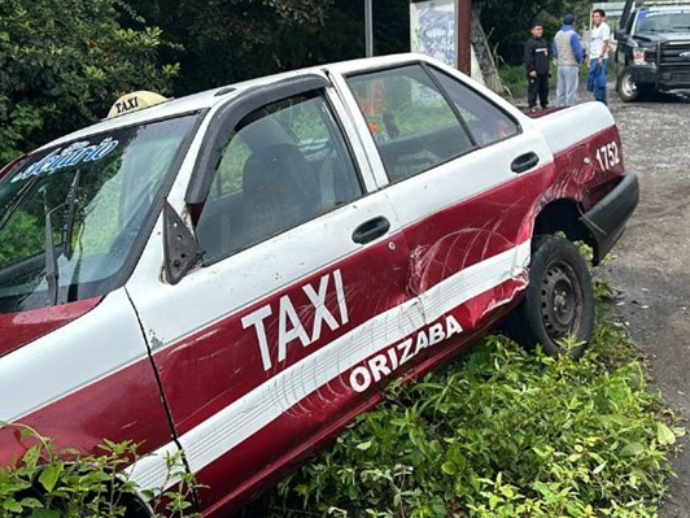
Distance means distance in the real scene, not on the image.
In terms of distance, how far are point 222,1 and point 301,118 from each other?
11.9 metres

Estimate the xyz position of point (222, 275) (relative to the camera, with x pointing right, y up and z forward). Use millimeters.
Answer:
(-396, -54, 2505)

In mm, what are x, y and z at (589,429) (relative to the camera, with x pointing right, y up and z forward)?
(1047, -726, 3312)

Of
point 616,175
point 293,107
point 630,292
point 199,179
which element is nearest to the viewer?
point 199,179

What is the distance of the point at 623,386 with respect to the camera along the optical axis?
3.63 m

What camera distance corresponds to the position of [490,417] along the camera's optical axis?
129 inches

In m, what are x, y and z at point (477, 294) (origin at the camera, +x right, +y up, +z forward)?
(0.60, -0.16, 3.46)

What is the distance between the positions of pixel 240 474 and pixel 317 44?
15.9 metres

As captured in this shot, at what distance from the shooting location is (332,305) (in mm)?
2807

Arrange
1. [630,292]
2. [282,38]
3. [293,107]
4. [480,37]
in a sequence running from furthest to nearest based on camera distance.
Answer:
[480,37], [282,38], [630,292], [293,107]

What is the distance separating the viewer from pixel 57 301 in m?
2.39

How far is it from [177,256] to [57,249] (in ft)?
1.48

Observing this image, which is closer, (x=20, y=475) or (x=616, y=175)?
(x=20, y=475)

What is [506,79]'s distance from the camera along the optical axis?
25.4 meters

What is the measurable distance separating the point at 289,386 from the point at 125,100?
1.85 m

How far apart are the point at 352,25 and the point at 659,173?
10.5 meters

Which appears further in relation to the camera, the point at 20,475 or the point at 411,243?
the point at 411,243

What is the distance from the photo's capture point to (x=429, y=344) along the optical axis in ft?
10.7

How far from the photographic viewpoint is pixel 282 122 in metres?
3.02

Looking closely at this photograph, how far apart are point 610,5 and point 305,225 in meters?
32.2

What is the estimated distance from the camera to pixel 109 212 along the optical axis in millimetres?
2650

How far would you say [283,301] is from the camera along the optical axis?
2.63 metres

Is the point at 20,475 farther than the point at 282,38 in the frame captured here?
No
